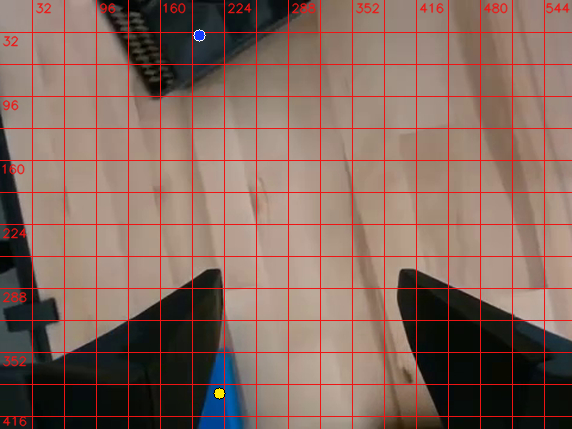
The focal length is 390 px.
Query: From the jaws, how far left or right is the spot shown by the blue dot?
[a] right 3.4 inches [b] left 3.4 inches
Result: [b]
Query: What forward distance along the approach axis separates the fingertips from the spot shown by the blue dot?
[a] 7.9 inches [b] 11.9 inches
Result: [b]
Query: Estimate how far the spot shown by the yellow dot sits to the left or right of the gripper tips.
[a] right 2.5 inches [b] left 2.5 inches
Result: [b]
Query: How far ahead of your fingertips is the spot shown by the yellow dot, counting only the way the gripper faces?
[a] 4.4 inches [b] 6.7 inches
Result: [b]
